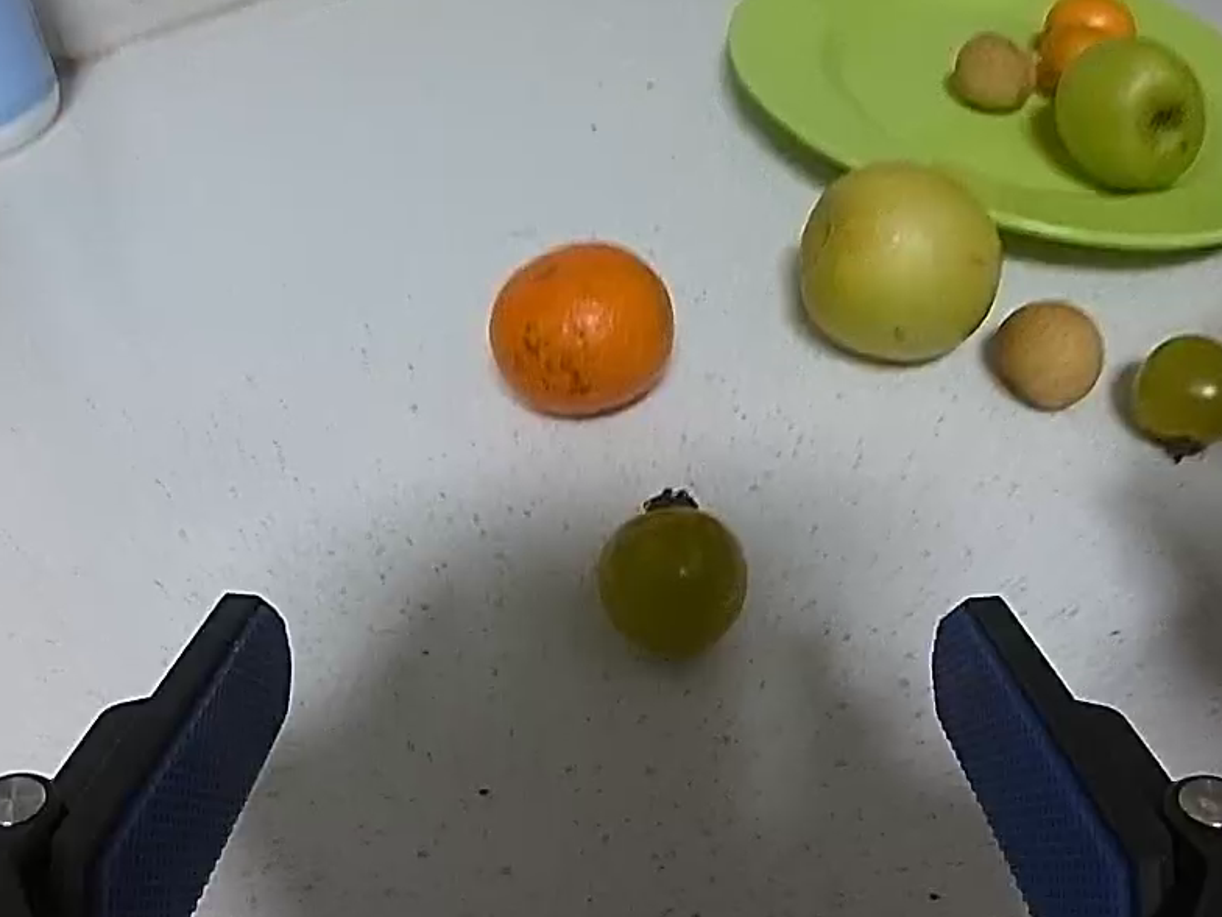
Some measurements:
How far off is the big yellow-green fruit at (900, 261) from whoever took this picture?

Approx. 20.8 cm

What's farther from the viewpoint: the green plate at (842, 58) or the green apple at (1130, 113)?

The green plate

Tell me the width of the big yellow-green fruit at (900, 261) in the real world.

Approx. 4.9 cm

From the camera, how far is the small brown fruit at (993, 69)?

Approx. 29.7 cm

